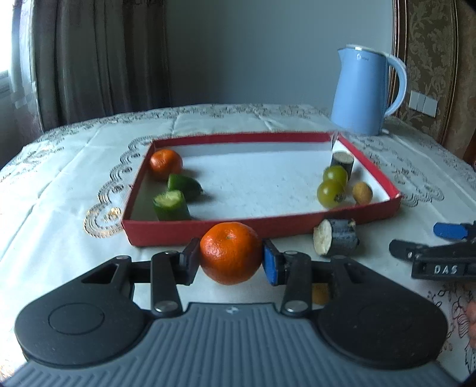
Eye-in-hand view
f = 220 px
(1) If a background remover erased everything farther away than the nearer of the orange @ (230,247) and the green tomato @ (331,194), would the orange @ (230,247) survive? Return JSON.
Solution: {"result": "yes"}
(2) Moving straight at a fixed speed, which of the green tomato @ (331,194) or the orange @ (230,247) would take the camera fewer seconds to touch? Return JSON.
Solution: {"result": "the orange"}
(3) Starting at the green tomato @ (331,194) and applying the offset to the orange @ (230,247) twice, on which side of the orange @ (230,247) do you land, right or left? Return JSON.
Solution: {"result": "left"}
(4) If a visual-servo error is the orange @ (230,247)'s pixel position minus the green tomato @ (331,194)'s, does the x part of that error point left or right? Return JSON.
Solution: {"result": "left"}
